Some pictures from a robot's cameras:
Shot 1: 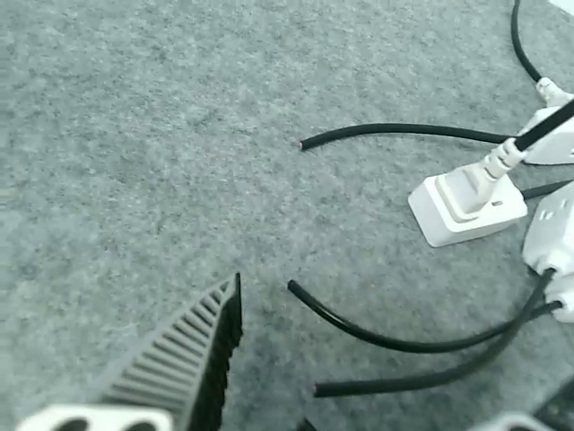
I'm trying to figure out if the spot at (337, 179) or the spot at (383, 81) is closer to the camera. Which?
The spot at (337, 179) is nearer.

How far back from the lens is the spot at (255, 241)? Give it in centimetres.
Close to 18 centimetres.

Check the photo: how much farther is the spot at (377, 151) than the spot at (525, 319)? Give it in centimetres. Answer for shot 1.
Just about 5 centimetres.

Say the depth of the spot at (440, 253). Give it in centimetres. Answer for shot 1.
Looks like 19 centimetres.

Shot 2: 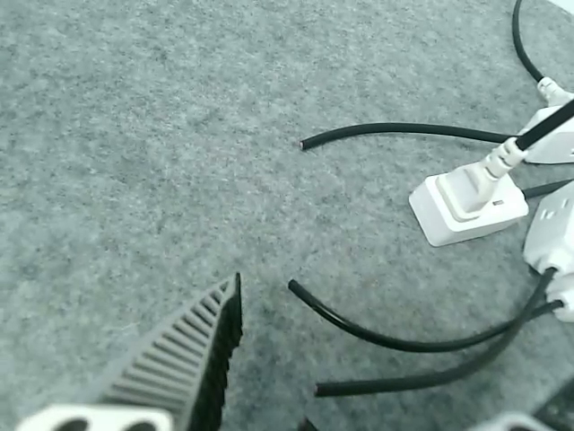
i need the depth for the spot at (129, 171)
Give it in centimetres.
Roughly 18 centimetres from the viewpoint.

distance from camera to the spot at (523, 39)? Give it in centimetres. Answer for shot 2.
The depth is 30 centimetres.

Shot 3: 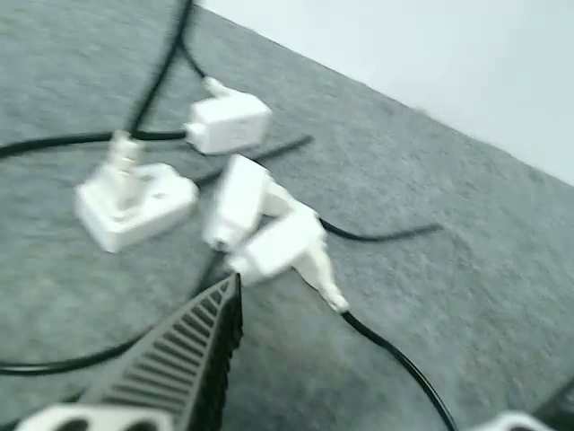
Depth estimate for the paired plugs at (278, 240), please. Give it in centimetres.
I'd say 20 centimetres.

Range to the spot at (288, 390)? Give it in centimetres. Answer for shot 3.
19 centimetres from the camera.

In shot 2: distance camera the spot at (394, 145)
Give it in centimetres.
Roughly 22 centimetres from the viewpoint.

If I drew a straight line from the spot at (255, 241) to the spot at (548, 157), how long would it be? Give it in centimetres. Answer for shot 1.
Close to 18 centimetres.

